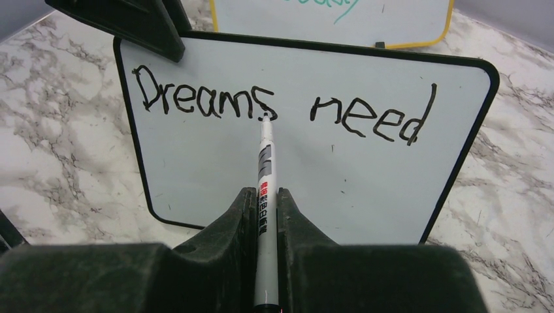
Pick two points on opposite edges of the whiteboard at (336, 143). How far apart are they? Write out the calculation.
True span ~ 29.8 cm
Edges: (130, 123), (465, 156)
Apparent span = sqrt((465 - 130)**2 + (156 - 123)**2) = 337 px
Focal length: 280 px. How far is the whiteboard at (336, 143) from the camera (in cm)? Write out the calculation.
Depth = focal length * true span / apparent span = 280 * 29.8 / 337 = 24.8 cm
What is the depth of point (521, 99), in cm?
42.1
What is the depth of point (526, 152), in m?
0.384
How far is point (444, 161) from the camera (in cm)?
23.9
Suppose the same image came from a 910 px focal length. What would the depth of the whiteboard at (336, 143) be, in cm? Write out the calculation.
Depth = focal length * true span / apparent span = 910 * 29.8 / 337 = 80.5 cm
